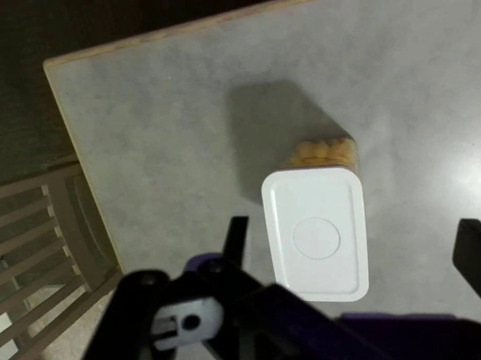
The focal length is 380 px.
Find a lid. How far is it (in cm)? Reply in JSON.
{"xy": [312, 195], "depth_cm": 39.7}
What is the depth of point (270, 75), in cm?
52.0
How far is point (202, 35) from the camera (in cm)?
51.9
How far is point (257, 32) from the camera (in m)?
0.504
